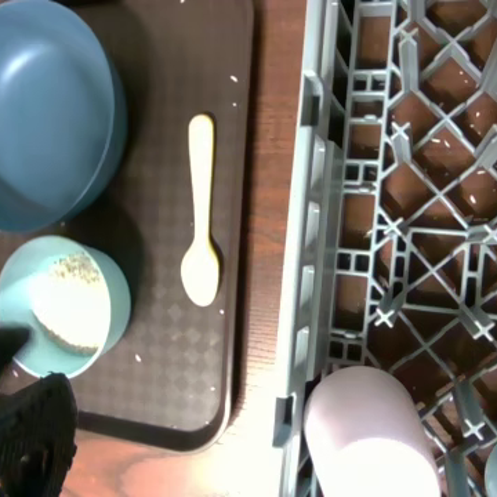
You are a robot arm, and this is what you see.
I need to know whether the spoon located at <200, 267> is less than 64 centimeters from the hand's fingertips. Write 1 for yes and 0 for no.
1

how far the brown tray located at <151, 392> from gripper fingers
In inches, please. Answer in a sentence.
Measured from the fingertips, the brown tray located at <151, 392> is 13.3 inches away.

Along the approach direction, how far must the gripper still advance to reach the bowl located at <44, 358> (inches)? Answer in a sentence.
Measured along the approach axis, the fingertips are short of the bowl located at <44, 358> by 9.5 inches.

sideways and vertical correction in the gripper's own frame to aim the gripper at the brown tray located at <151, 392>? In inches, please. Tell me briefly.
Move 4.8 inches to the left and 8.3 inches down.

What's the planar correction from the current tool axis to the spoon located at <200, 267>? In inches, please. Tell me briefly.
Move 2.9 inches to the left and 4.0 inches down.

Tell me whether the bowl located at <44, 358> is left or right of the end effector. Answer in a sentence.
The bowl located at <44, 358> is positioned to the gripper's left.

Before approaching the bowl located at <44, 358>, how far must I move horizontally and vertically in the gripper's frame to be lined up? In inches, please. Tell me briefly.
Go 8.4 inches to the left and 7.1 inches down.

